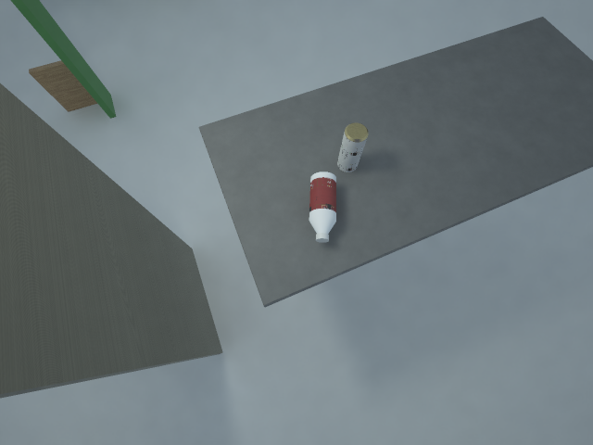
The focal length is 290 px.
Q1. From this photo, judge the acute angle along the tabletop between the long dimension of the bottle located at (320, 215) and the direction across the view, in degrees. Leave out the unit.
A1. 87

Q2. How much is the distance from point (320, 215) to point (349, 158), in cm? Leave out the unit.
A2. 16.5

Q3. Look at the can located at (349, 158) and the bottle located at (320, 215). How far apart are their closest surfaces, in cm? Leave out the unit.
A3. 4.5

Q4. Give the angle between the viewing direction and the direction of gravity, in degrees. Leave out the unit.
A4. 22

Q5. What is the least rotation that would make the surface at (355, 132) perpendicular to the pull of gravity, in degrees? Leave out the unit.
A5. 0

